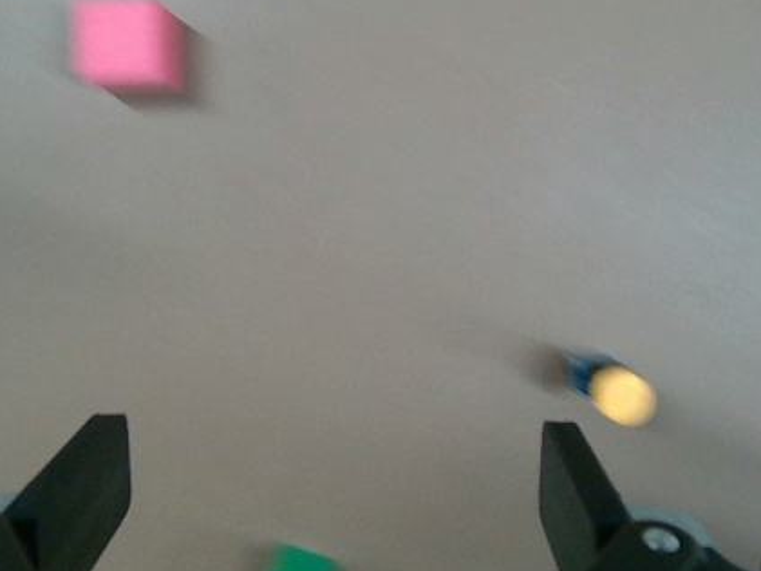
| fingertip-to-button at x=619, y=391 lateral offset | right 18.8 cm |
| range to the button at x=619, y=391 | 52.0 cm |
